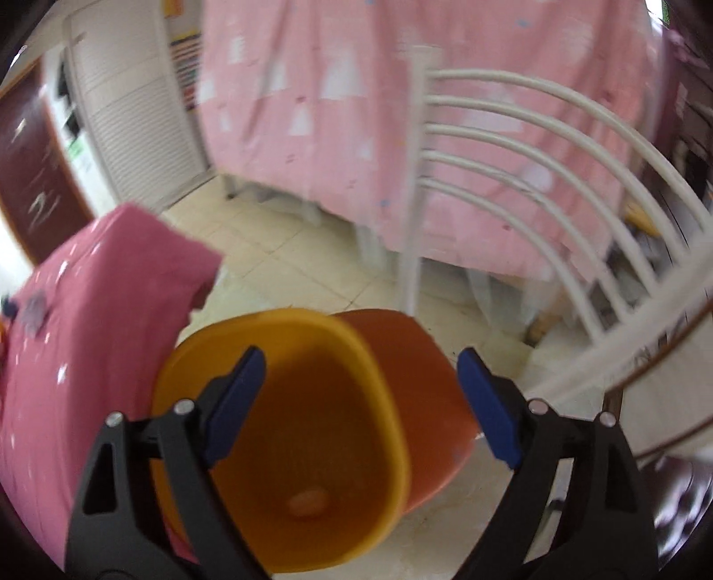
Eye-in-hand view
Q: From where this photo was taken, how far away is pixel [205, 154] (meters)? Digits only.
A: 1.835
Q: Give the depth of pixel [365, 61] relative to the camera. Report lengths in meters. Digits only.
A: 0.649
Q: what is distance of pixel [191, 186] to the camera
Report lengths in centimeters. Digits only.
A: 184.5
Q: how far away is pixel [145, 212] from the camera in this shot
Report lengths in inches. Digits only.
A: 9.2
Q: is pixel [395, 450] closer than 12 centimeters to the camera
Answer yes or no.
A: no
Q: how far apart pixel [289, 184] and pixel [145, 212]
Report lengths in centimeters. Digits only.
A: 96.1
